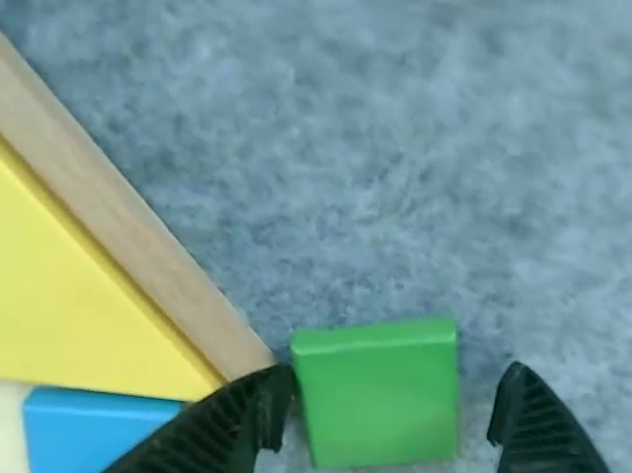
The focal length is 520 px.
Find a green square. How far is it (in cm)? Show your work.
Pixel: (380, 392)
Edges: (302, 400), (458, 387)
Size in pixels = sqrt((458 - 302)**2 + (400 - 387)**2) = 157 px
True size ~ 3.4 cm
Depth = focal length * true size / size in pixels = 520 * 3.4 / 157 = 11.3 cm
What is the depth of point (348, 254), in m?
0.110
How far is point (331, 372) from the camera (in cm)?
11.3
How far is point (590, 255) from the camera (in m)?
0.108
